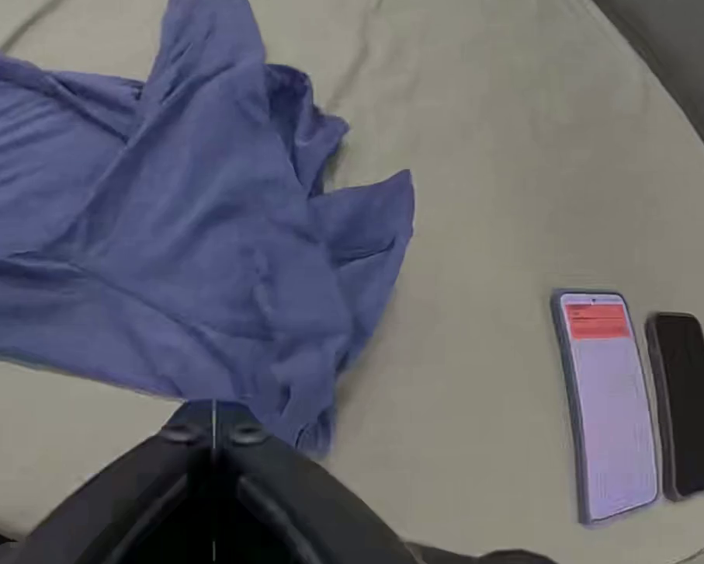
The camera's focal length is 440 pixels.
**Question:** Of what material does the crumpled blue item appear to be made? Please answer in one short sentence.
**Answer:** It appears to be made of soft, woven or knitted fabric.

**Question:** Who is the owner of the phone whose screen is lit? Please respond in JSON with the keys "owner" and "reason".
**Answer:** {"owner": null, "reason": "The photo does not show who owns the phone."}

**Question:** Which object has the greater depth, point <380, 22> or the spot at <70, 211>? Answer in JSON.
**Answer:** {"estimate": "point <380, 22>"}

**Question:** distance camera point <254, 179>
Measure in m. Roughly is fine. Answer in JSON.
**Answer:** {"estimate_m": 0.30}

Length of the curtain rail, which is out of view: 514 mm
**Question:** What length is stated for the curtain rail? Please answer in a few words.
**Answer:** 514 mm

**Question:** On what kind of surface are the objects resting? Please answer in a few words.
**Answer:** A beige, cloth-covered surface

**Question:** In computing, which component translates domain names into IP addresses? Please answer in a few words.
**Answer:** A DNS server

